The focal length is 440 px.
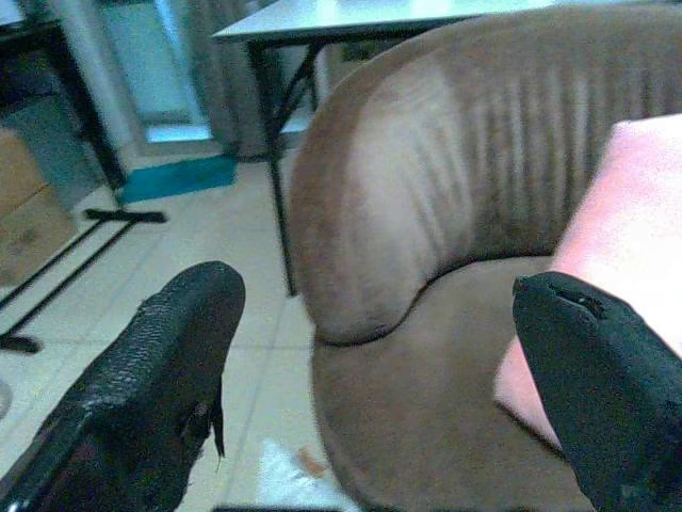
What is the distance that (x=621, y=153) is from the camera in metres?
0.487

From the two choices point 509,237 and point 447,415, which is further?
point 509,237

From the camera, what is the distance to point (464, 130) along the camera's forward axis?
0.654 m

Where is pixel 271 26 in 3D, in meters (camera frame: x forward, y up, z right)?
(0.857, 0.451, -0.151)

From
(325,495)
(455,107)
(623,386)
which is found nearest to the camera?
(623,386)

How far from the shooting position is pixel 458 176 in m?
0.664

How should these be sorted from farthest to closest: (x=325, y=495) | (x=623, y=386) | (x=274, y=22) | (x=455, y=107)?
(x=274, y=22) → (x=455, y=107) → (x=325, y=495) → (x=623, y=386)

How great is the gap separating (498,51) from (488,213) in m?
0.246

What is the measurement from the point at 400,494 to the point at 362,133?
43.4 centimetres

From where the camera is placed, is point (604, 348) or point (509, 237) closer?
point (604, 348)

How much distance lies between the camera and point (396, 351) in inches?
23.73

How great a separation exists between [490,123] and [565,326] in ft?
2.110

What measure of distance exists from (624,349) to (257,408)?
1.002m

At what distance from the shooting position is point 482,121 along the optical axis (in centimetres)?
65.8

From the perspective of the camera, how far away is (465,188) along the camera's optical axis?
67.2cm

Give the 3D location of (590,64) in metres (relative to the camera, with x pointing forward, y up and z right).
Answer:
(0.643, 0.281, 0.360)

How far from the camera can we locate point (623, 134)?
0.505m

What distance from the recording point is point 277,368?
1.061m

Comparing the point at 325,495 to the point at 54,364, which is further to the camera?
the point at 54,364

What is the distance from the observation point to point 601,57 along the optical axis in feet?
2.101

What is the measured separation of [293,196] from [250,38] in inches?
17.80

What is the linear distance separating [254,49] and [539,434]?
2.701ft

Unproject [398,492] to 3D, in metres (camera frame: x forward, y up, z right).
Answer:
(0.474, -0.259, 0.055)
